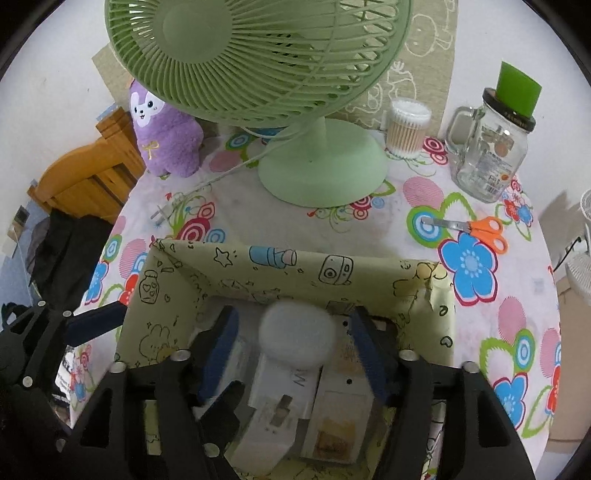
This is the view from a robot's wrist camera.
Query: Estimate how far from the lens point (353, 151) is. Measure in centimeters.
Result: 25.8
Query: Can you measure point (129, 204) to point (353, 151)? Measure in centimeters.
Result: 38.5
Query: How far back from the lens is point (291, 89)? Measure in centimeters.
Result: 10.7
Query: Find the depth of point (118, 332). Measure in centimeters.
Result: 21.8
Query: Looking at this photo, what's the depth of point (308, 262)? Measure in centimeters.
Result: 11.7
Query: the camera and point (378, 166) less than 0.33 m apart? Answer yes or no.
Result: yes
